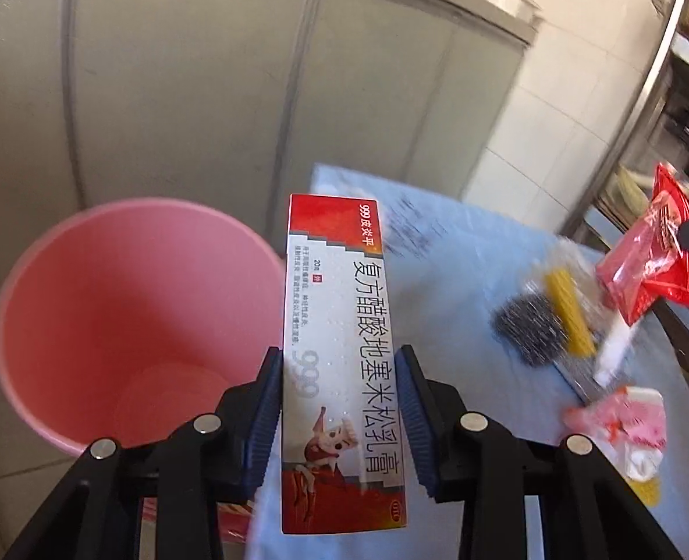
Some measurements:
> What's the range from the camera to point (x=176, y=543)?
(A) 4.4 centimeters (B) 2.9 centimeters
(A) 4.4 centimeters
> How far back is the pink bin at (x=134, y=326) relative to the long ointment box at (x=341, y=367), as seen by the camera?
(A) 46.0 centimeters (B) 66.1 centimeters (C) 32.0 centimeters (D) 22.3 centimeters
(D) 22.3 centimeters
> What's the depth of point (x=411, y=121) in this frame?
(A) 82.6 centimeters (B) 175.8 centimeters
(A) 82.6 centimeters
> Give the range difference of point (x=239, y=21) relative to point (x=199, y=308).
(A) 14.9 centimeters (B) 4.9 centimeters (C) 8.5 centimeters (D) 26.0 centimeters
(C) 8.5 centimeters
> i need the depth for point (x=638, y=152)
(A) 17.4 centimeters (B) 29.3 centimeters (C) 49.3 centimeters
(C) 49.3 centimeters
